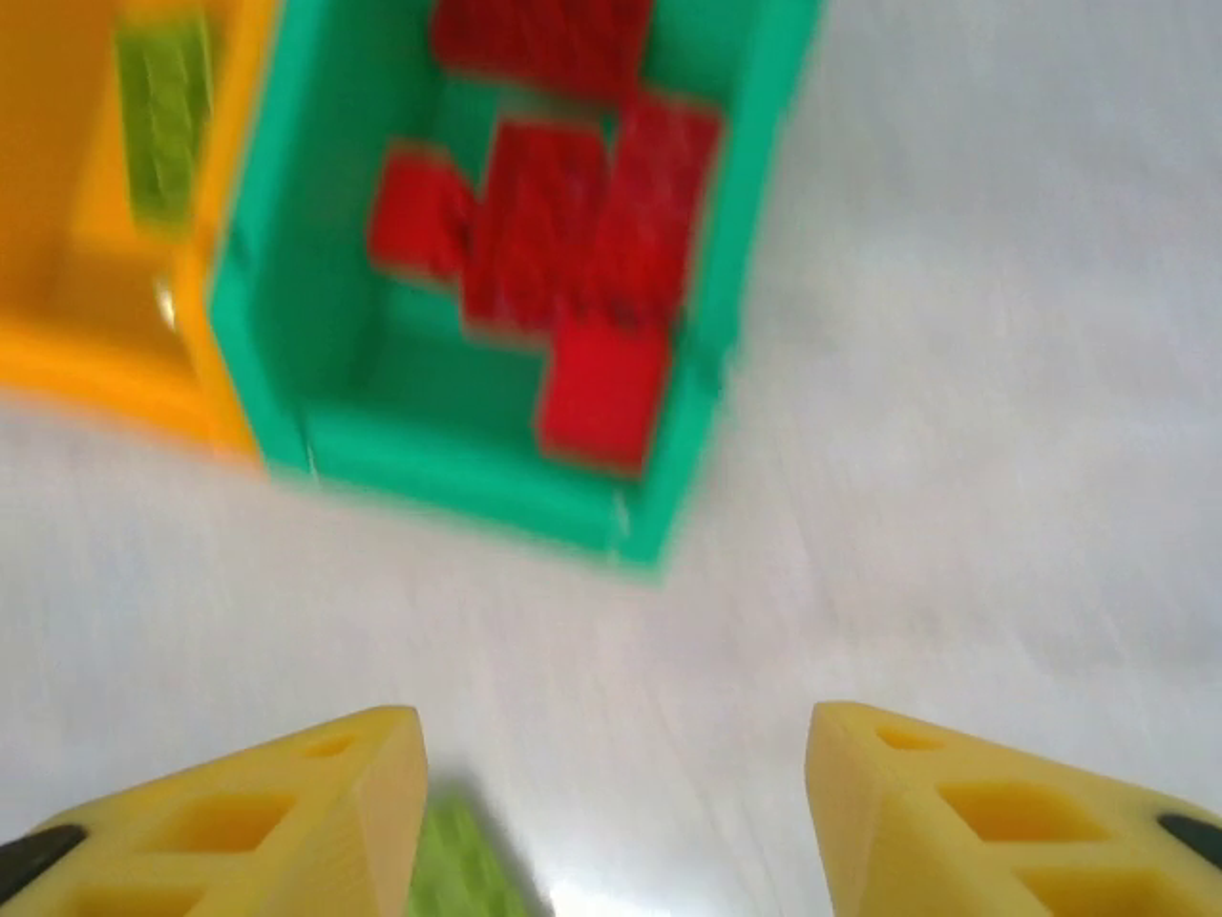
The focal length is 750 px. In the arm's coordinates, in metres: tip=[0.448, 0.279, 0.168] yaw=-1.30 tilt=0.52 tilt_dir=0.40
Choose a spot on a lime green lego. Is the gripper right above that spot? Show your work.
Lime green lego: pixel (461, 879)
Where the gripper would land: (645, 594)
Offset right in the image ≈ -0.059 m
Offset up in the image ≈ -0.088 m
Image right, in the arm's axes = (cos(yaw), sin(yaw)) = (cos(-1.30), sin(-1.30)) = (0.267, -0.964)
Image up, in the arm's axes = (-sin(yaw), cos(yaw)) = (0.964, 0.267)
Move = offset right · image right + offset up · image up = -0.059 · (0.267, -0.964) + (-0.088) · (0.964, 0.267) = (-0.101, 0.033) m
New position = tip + move = (0.448, 0.279) + (-0.101, 0.033) = (0.347, 0.312) m
Length of the move = √((-0.101)² + 0.033²) = 0.106 m
Lined up (within 0.02 m)? 0.106 ≥ 0.02, so no
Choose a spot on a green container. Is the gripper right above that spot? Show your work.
Green container: pixel (363, 383)
Where the gripper would land: (645, 594)
Offset right in the image ≈ -0.090 m
Offset up in the image ≈ 0.070 m
Image right, in the arm's axes = (cos(yaw), sin(yaw)) = (cos(-1.30), sin(-1.30)) = (0.267, -0.964)
Image up, in the arm's axes = (-sin(yaw), cos(yaw)) = (0.964, 0.267)
Move = offset right · image right + offset up · image up = -0.090 · (0.267, -0.964) + 0.070 · (0.964, 0.267) = (0.043, 0.105) m
New position = tip + move = (0.448, 0.279) + (0.043, 0.105) = (0.491, 0.384) m
Length of the move = √(0.043² + 0.105²) = 0.113 m
Lined up (within 0.02 m)? 0.113 ≥ 0.02, so no
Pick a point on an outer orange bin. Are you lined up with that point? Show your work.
Outer orange bin: pixel (69, 132)
Where the gripper would land: (645, 594)
Offset right in the image ≈ -0.192 m
Offset up in the image ≈ 0.156 m
Image right, in the arm's axes = (cos(yaw), sin(yaw)) = (cos(-1.30), sin(-1.30)) = (0.267, -0.964)
Image up, in the arm's axes = (-sin(yaw), cos(yaw)) = (0.964, 0.267)
Move = offset right · image right + offset up · image up = -0.192 · (0.267, -0.964) + 0.156 · (0.964, 0.267) = (0.099, 0.227) m
New position = tip + move = (0.448, 0.279) + (0.099, 0.227) = (0.547, 0.506) m
Length of the move = √(0.099² + 0.227²) = 0.248 m
Lined up (within 0.02 m)? 0.248 ≥ 0.02, so no
